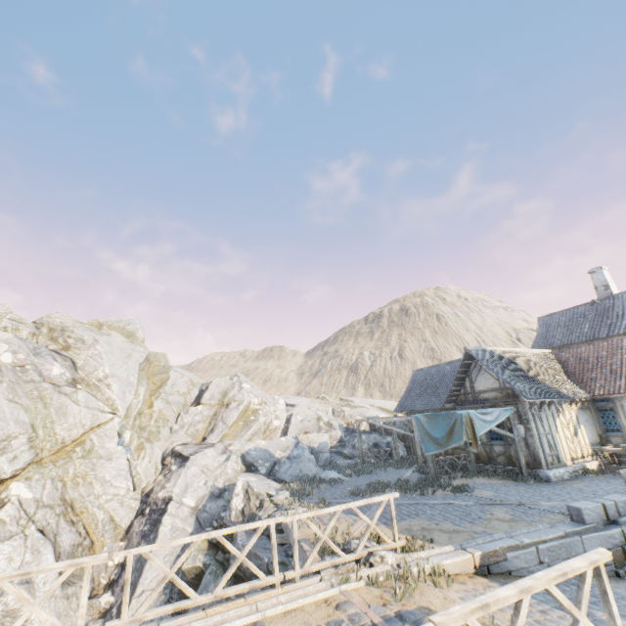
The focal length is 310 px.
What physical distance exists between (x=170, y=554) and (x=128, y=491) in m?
4.49

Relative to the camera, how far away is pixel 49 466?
1510cm

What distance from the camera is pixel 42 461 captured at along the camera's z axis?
15.1 m

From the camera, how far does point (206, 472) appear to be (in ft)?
58.9

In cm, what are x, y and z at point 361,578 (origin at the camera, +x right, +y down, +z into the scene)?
(94, 515, 607)

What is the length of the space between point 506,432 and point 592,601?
9155 millimetres

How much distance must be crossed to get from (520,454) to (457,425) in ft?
11.6

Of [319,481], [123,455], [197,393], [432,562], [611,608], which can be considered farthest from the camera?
[197,393]

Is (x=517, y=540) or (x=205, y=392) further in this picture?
(x=205, y=392)

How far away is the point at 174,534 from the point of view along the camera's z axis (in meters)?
15.0

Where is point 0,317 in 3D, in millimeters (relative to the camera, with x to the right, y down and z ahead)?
(-19111, 269, 19141)

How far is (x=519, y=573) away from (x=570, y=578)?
1230mm

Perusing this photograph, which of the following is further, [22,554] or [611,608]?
[22,554]

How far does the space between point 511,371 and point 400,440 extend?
12904 mm

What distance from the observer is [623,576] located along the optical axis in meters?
7.61

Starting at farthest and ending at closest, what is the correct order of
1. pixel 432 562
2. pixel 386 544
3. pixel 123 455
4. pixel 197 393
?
pixel 197 393
pixel 123 455
pixel 386 544
pixel 432 562

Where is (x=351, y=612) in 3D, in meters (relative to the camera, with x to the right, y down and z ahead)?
(0.65, 5.04, 5.26)

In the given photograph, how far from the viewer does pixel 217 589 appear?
223 inches

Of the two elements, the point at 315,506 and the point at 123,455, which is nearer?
the point at 315,506

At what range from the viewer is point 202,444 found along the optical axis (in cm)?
1994

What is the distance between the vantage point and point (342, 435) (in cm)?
2594

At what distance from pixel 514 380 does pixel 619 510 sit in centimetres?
753

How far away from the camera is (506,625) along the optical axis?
4.73 meters
